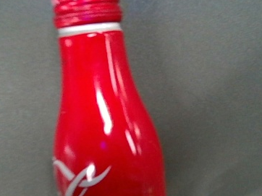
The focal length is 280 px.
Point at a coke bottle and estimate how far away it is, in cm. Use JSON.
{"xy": [106, 167], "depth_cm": 11.4}
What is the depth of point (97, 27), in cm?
11.1
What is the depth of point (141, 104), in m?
0.13
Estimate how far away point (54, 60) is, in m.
0.15
